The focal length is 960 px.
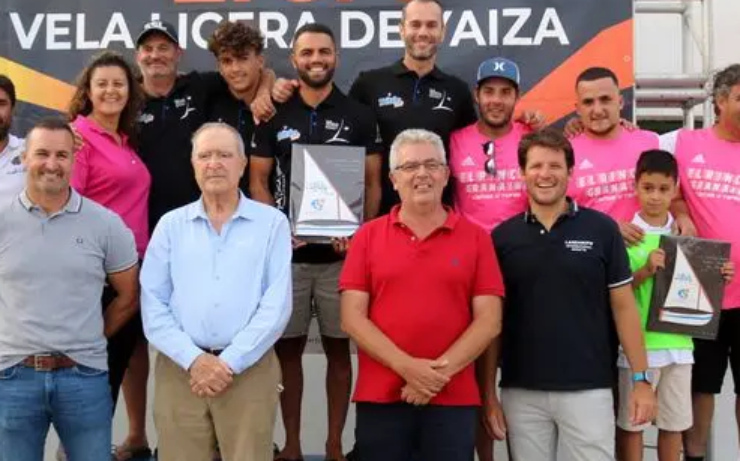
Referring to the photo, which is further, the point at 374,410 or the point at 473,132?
the point at 473,132

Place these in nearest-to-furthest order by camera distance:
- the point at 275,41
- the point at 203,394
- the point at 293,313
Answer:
the point at 203,394
the point at 293,313
the point at 275,41

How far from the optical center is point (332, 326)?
415 cm

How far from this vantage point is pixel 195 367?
345 centimetres

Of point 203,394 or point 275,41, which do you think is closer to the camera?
point 203,394

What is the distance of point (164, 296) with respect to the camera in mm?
3619

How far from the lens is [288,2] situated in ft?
17.4

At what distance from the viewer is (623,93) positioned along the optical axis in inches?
205

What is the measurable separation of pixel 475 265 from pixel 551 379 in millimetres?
517

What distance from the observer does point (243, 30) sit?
414 cm

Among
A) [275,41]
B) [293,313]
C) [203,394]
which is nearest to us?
[203,394]

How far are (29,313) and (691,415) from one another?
269 centimetres

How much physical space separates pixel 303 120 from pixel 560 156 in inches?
44.8

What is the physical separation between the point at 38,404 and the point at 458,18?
3102 millimetres

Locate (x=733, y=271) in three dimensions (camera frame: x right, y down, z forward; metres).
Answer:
(1.49, 0.17, 4.03)

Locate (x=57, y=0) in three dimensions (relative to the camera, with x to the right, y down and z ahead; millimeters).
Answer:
(-1720, -1265, 5217)

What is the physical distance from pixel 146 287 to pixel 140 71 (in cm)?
129

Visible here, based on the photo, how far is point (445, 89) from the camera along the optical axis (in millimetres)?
4289

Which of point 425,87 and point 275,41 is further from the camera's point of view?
point 275,41

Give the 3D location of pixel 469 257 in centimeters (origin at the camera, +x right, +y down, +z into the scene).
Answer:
(36, 10, 357)

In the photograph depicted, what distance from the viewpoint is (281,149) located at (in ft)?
13.7

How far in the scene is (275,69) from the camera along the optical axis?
5342 mm

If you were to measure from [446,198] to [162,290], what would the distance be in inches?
52.1
